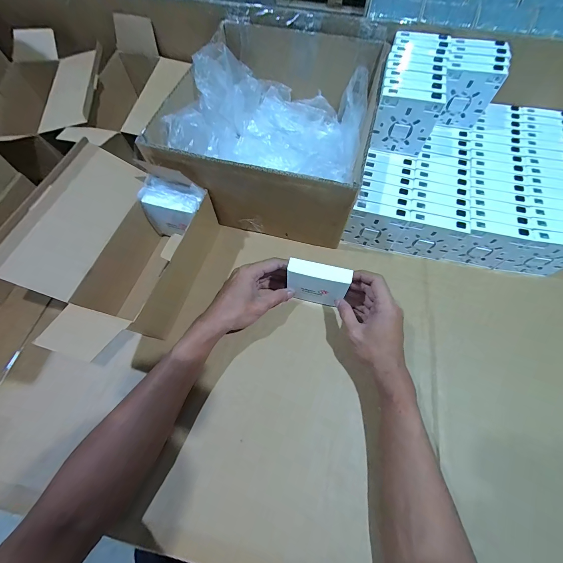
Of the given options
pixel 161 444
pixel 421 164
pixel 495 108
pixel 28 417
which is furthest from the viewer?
pixel 495 108

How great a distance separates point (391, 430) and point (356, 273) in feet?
0.639

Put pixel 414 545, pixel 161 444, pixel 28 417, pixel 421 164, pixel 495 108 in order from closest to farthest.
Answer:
pixel 414 545, pixel 161 444, pixel 28 417, pixel 421 164, pixel 495 108

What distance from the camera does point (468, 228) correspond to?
1.266 feet

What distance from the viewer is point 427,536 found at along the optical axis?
25.6 cm

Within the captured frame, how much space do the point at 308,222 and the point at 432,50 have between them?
0.325 m

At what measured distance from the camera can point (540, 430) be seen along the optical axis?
38.7 centimetres

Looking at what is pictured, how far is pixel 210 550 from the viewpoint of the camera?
29.5 centimetres

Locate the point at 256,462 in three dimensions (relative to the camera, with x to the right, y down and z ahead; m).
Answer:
(-0.031, 0.228, 0.336)

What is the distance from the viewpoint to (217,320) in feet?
1.111

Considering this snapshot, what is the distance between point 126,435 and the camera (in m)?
0.288

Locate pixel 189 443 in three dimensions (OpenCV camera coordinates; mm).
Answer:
(-118, 208, 342)

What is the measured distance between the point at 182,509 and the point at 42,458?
0.190m

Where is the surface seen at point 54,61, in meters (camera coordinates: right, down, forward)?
(-0.461, -0.447, 0.542)

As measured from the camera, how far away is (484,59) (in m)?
0.402

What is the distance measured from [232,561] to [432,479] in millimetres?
232

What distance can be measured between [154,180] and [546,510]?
0.712 m

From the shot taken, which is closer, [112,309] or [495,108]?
[112,309]

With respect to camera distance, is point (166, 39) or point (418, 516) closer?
point (418, 516)

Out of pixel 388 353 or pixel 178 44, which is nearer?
pixel 388 353

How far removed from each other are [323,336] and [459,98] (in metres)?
0.436

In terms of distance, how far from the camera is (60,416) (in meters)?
0.356

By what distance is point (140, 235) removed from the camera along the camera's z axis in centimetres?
41.1
